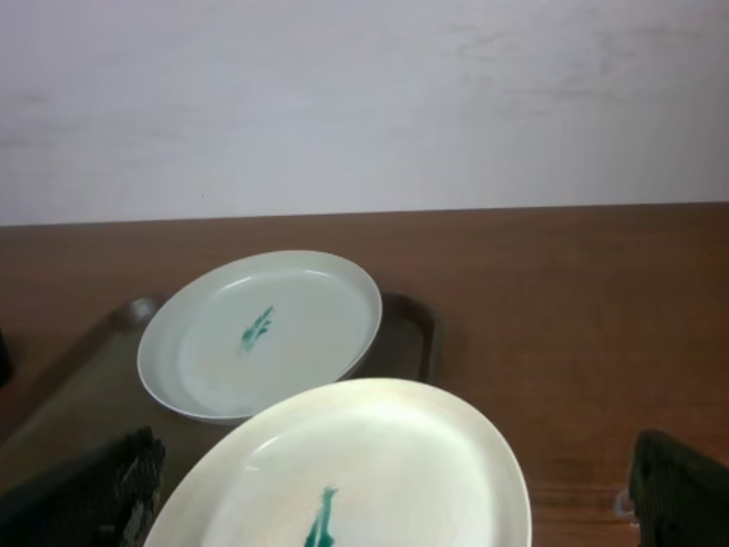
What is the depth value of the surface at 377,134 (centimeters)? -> 58.3
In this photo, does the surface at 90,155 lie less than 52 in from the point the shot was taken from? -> yes
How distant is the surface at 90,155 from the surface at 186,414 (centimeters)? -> 47.3
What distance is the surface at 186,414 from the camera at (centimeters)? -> 33.7
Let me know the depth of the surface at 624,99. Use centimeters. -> 51.5
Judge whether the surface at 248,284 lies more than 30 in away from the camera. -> no
